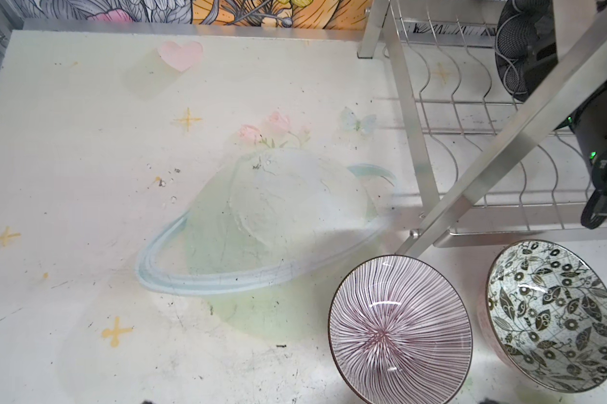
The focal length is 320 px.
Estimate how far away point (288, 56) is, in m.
0.414
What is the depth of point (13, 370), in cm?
26.0
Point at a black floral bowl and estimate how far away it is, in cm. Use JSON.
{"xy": [548, 314], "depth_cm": 31.2}
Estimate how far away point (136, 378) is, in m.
0.268
